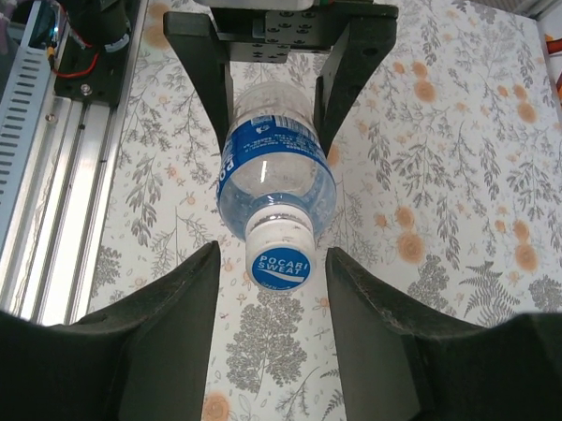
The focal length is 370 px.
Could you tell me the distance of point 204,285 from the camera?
117 mm

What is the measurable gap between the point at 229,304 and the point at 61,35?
15.15 inches

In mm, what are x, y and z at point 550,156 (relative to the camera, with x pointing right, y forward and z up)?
(454, 619, 91)

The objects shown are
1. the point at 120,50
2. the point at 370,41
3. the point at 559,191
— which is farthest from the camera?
the point at 559,191

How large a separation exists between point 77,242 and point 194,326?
34.0 centimetres

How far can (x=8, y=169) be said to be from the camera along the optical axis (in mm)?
386

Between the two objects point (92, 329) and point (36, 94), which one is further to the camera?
point (36, 94)

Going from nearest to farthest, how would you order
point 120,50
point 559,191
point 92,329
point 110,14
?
point 92,329 → point 110,14 → point 120,50 → point 559,191

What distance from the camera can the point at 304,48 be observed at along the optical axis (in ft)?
0.658

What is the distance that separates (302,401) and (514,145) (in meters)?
0.521

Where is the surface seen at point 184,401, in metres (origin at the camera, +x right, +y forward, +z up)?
(-0.025, 0.094, -0.049)

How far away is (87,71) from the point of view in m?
0.426

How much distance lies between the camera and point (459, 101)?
0.599 meters

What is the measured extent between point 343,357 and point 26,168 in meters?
0.414

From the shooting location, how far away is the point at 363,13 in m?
0.167

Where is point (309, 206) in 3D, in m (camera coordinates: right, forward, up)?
(0.014, 0.178, 0.002)

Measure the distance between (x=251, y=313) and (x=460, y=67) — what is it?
537mm

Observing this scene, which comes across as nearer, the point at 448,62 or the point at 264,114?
the point at 264,114

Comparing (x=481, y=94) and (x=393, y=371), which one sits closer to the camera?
(x=393, y=371)

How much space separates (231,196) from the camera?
0.591 ft

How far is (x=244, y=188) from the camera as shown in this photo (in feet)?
0.578

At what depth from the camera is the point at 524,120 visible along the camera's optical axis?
628 mm

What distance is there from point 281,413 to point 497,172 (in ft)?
1.558
